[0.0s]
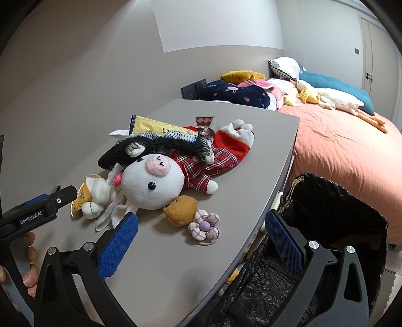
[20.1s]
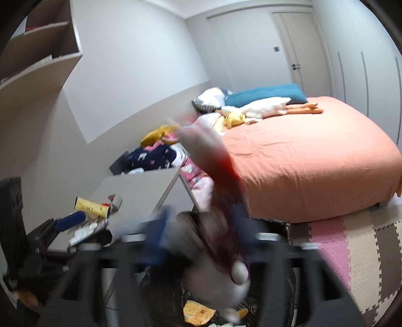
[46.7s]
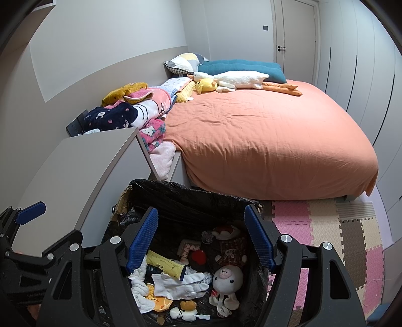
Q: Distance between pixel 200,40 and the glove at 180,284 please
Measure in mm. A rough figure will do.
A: 3052 mm
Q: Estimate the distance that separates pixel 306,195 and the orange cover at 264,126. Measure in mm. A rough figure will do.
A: 546 mm
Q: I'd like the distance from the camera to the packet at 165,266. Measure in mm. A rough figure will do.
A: 338 mm
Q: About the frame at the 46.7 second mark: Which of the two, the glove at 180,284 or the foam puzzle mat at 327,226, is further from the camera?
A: The foam puzzle mat
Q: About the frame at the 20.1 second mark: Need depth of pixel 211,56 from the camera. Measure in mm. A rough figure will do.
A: 2318 mm
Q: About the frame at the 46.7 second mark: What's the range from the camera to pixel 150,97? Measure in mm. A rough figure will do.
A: 842 mm
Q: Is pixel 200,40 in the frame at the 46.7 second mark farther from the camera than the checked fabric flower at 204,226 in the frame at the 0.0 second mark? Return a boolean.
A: True
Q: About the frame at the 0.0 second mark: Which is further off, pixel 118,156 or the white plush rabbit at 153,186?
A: Pixel 118,156
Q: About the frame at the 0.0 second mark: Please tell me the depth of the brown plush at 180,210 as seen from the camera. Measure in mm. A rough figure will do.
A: 182 mm
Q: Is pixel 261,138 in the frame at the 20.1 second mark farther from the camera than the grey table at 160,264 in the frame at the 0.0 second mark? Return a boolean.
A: True
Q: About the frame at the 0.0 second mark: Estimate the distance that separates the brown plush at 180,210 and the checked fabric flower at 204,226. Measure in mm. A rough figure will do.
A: 34 mm
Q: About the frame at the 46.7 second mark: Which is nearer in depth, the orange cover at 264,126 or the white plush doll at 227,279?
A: The white plush doll
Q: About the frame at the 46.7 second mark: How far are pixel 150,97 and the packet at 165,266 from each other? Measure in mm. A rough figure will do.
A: 884 mm
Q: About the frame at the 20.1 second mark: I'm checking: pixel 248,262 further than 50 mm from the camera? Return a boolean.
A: True
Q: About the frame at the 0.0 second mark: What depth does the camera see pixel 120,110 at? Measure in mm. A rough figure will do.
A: 445 mm
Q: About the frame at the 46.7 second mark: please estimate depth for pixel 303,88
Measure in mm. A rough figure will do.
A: 1328 mm
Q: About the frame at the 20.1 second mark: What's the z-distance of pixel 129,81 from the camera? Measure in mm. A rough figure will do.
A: 902 mm
